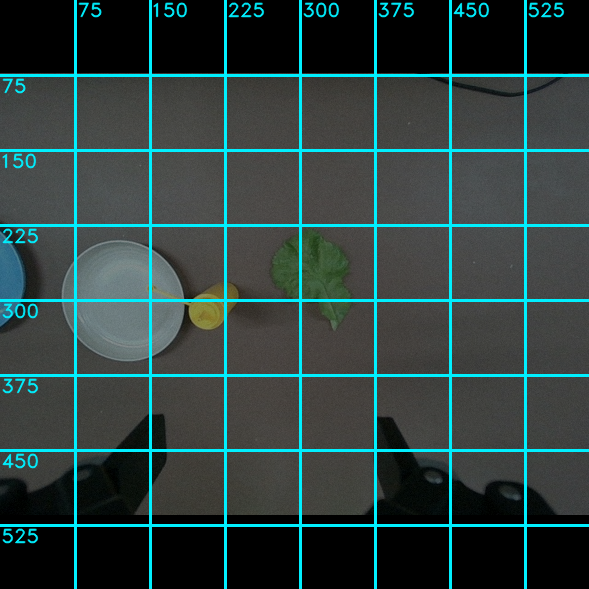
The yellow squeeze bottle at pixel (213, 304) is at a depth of 0.446 m.
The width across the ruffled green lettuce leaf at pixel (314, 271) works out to 0.143 m.
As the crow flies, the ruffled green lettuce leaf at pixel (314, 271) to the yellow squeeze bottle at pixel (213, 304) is 0.190 m.
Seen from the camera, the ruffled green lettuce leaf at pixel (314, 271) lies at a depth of 0.574 m.
